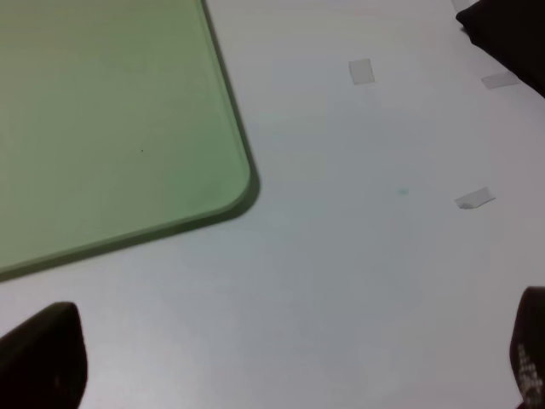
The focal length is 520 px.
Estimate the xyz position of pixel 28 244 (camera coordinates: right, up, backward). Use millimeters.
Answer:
(-189, -33, -407)

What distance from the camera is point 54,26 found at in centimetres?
52.7

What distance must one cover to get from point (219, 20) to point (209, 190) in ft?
0.659

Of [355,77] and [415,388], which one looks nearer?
[415,388]

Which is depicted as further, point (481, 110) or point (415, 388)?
point (481, 110)

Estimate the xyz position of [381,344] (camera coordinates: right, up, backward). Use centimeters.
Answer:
(7.4, -9.5, -34.8)

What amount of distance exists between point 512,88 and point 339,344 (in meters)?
0.269

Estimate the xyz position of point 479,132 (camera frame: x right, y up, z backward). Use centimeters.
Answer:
(17.0, 5.7, -42.7)

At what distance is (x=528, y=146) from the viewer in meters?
0.416

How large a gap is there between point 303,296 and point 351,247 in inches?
2.04

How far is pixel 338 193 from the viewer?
1.348 feet

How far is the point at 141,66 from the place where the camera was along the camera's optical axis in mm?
491

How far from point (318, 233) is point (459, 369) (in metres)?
0.133

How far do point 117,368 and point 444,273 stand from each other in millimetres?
237

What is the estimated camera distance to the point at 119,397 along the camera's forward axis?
0.346m

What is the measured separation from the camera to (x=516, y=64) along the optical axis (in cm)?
44.5

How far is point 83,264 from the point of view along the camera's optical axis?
0.399m

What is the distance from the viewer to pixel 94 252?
15.87 inches

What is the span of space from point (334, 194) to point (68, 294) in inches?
8.47

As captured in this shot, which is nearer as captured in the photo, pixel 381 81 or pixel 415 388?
pixel 415 388

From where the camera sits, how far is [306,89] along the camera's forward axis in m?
0.468
